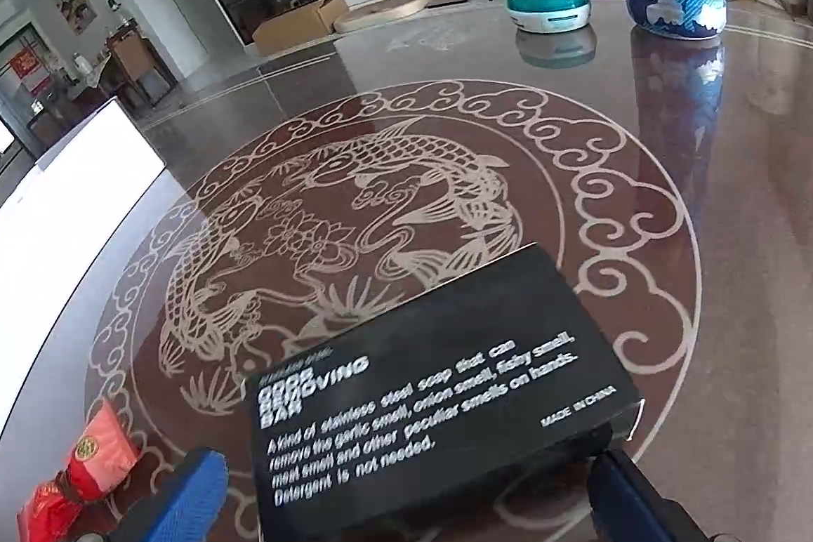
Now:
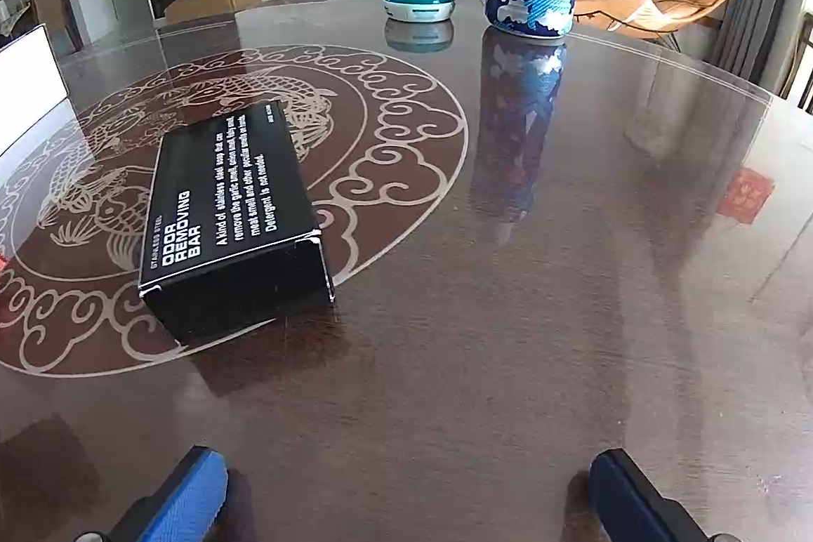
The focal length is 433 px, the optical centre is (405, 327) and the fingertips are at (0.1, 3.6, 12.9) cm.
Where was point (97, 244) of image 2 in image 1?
[244, 420]
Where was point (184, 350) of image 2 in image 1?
out of view
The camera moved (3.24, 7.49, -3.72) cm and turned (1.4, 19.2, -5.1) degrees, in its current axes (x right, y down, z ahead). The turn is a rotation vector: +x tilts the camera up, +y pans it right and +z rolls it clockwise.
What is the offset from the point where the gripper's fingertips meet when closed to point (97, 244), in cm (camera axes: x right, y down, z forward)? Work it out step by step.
Same point in image 1: (244, 420)
Lens distortion: too large to triangulate
Depth: about 17.2 cm
Right of the camera: about -15.2 cm
Down from the camera: about -4.1 cm
Offset = (right, down, depth) - fingertips = (-15.2, -4.1, 17.2) - (0.1, 3.6, 12.9) = (-15.3, -7.7, 4.3) cm
Between the fingers? no
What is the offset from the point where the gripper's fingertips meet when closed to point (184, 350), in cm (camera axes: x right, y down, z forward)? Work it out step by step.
Same point in image 1: out of view, so can't triangulate
Depth: about 13.8 cm
Right of the camera: about -7.7 cm
Down from the camera: about 0.8 cm
Offset = (right, down, depth) - fingertips = (-7.7, 0.8, 13.8) - (0.1, 3.6, 12.9) = (-7.8, -2.8, 0.9) cm
Between the fingers? no
